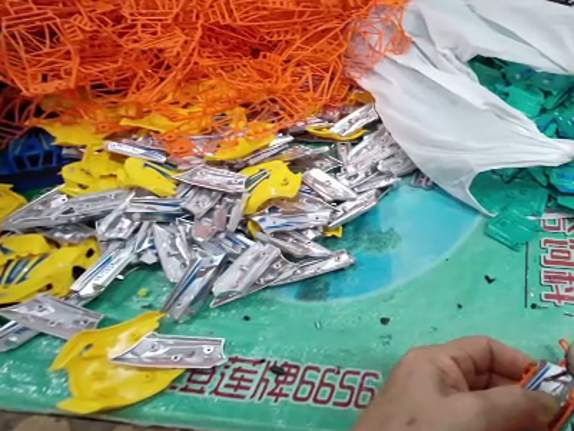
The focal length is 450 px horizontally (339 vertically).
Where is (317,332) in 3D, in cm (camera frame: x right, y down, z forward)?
(2.5, 10.6, 34.9)

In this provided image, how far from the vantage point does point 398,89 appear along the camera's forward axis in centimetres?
42.3

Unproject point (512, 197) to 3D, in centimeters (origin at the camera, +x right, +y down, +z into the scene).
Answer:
(19.7, -1.6, 37.7)

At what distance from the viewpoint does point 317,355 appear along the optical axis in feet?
1.11

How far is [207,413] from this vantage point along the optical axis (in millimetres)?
334

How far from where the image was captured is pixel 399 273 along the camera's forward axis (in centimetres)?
36.5

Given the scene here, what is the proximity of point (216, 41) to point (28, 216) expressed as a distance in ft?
0.87

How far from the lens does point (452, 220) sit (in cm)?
38.6

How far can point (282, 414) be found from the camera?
0.32m

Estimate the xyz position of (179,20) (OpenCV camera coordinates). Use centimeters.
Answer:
(-10.0, -24.8, 46.5)

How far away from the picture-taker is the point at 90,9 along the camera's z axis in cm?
49.0

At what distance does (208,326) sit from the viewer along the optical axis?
0.38m

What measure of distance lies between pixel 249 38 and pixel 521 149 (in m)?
0.32

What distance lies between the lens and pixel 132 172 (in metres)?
0.45
